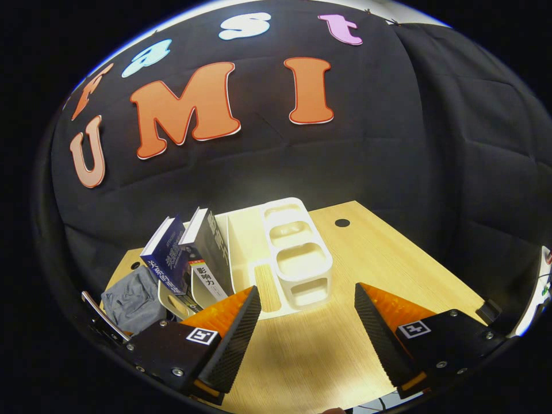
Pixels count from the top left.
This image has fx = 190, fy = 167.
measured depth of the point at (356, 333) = 0.247 metres
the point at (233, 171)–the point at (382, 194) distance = 0.662 metres
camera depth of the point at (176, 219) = 0.355 metres
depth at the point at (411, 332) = 0.048 metres
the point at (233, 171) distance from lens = 0.590 metres
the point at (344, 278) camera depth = 0.394 metres
